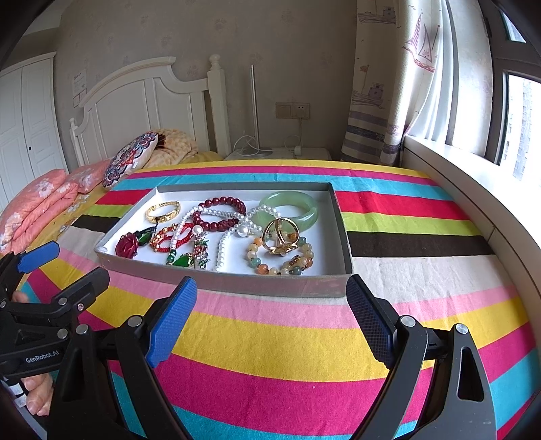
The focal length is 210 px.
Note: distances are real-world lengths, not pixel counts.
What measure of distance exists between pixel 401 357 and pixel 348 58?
3.824 feet

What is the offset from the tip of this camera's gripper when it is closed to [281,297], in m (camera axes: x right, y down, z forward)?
(0.007, 0.029, 0.049)

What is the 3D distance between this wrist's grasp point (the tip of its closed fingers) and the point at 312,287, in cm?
4.9

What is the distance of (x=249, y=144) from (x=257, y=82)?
344mm

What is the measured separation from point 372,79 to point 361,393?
2.792 feet

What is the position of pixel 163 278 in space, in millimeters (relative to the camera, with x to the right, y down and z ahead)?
(-111, 56, 187)

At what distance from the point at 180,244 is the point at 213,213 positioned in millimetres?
70

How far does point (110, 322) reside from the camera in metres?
0.147

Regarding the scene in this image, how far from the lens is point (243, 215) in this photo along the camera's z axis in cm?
27.0

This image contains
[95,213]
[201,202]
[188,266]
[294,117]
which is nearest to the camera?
[188,266]

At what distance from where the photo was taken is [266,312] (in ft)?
0.545

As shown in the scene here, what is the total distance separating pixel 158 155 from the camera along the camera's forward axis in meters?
0.875

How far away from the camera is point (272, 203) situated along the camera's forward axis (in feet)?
0.941

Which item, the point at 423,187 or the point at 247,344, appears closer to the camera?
the point at 247,344

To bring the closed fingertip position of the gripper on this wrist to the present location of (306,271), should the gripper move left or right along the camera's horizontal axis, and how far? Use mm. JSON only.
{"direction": "right", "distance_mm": 33}

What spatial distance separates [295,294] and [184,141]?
109.7cm

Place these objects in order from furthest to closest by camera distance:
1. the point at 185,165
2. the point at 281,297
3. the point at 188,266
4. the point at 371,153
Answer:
the point at 371,153 → the point at 185,165 → the point at 188,266 → the point at 281,297

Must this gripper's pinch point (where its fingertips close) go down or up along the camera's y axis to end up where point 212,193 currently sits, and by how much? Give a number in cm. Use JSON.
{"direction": "up", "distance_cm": 8.5}

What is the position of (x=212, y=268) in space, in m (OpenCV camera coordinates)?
(-0.062, 0.047, 0.207)

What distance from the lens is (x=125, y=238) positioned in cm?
21.3

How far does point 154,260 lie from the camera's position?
0.715ft

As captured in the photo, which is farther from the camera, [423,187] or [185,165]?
[185,165]

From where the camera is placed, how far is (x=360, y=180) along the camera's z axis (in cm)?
36.5

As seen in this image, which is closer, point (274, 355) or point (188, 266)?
point (274, 355)

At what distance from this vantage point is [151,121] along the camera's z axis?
102.2cm

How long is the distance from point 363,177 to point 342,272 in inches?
10.48

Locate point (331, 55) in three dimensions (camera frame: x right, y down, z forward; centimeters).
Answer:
(29.7, -83.7, 75.4)
